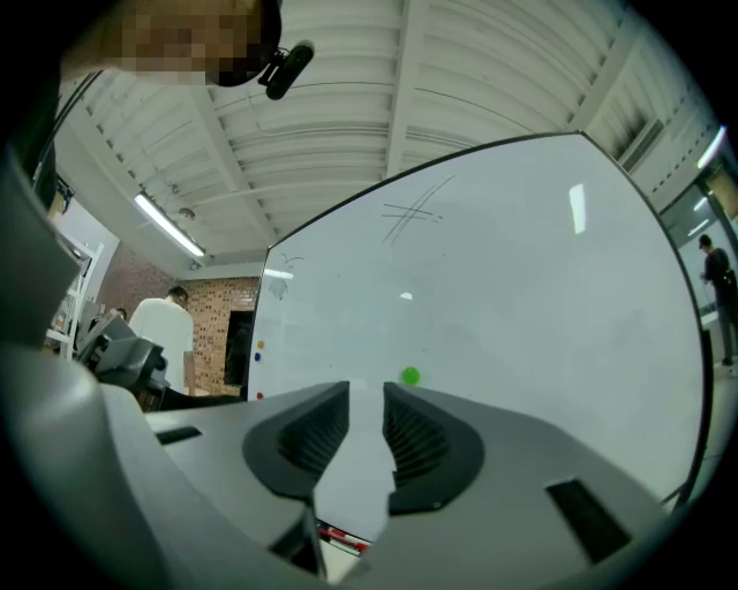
How far is the spot at pixel x=427, y=270 to the spot at pixel x=442, y=274?
A. 2.3 inches B. 1.2 inches C. 4.6 inches
Answer: B
distance from camera to the spot at pixel x=382, y=240?
A. 28.6 inches B. 15.3 inches
Answer: B
Camera-to-spot at pixel x=351, y=356 range?
A. 3.3 inches B. 8.4 inches C. 13.2 inches D. 5.3 inches
Answer: C
Checking: how far is the spot at pixel x=427, y=270 from my camera right now?
A. 18.0 inches B. 26.4 inches C. 12.3 inches D. 38.6 inches
Answer: C
Which is closer to where the photo was taken from, the spot at pixel x=442, y=274 or the spot at pixel x=384, y=156?
A. the spot at pixel x=442, y=274 B. the spot at pixel x=384, y=156
Answer: A
